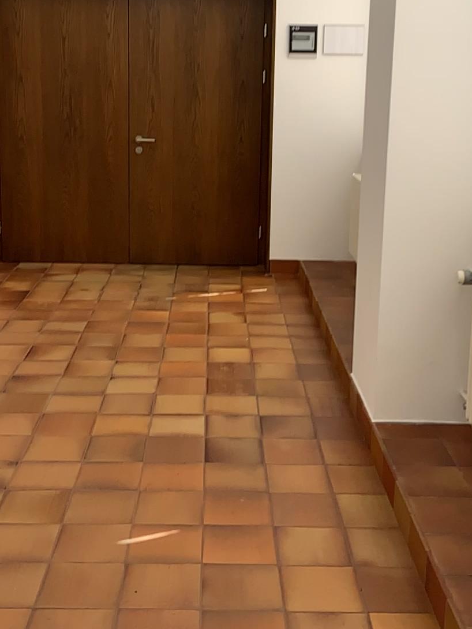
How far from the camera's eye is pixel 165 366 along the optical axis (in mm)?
4942

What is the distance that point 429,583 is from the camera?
9.66 feet

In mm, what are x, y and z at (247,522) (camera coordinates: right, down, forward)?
(42, 737, 3373)

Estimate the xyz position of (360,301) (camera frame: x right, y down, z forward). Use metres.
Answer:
(0.53, -0.06, 3.94)

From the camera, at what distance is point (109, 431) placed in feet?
13.5

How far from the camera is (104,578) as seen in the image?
9.81ft

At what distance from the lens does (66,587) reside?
2936 millimetres

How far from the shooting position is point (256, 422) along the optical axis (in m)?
4.27

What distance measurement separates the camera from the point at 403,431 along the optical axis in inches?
157

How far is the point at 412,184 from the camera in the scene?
3.76 m

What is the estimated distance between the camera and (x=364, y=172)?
3.91 meters

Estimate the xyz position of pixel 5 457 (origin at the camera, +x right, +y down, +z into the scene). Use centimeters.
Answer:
(-93, 58, 380)
